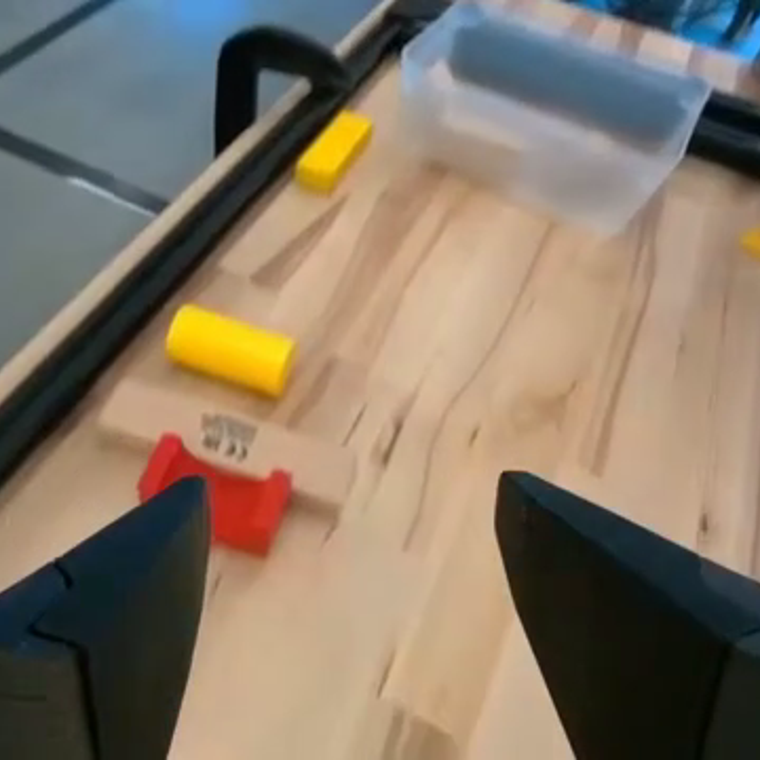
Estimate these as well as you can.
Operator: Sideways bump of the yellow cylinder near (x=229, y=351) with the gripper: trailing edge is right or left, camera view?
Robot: Right
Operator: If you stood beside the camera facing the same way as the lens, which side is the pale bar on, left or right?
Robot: Left
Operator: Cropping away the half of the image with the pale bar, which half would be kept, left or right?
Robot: Right
